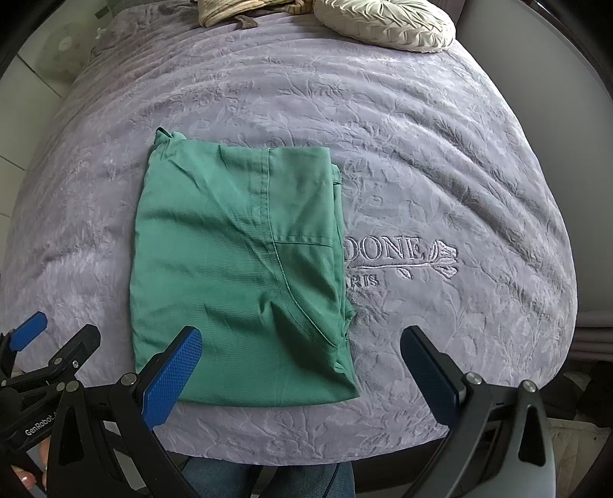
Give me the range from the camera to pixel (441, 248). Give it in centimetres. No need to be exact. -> ~26 cm.
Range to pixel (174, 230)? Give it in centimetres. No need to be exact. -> ~24 cm.
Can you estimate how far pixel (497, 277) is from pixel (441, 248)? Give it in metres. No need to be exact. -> ~0.10 m.
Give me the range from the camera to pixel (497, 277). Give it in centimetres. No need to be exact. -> ~24 cm.
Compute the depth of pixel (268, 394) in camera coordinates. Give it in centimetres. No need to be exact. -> ~20 cm.
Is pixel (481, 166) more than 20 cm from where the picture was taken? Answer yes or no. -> Yes.
